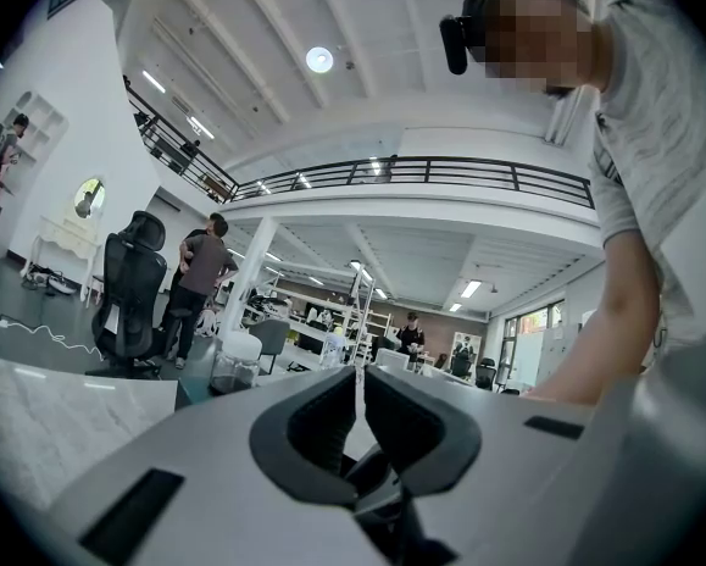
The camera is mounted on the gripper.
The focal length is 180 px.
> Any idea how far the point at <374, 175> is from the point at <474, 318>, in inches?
In the real scene, the point at <374, 175> and the point at <474, 318> are separated by 224.6 inches, point to point.
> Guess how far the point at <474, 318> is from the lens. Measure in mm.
In this image, the depth of the point at <474, 318> is roughly 5615 millimeters.
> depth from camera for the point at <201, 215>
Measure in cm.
The camera sees the point at <201, 215> at a depth of 399.0 centimeters.
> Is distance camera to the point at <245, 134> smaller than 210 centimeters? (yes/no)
No.
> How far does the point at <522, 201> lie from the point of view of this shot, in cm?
The camera is separated from the point at <522, 201> by 150.7 centimeters.
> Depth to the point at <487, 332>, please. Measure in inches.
The depth of the point at <487, 332> is 215.9 inches.
